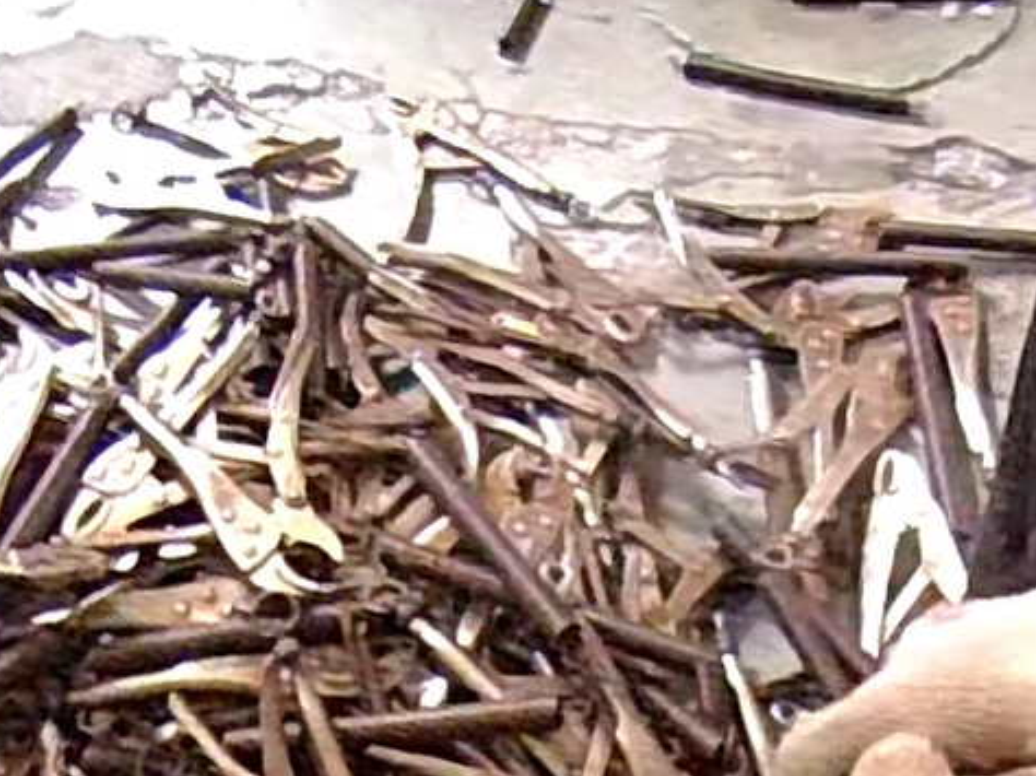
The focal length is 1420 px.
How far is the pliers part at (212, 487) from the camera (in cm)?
91.2
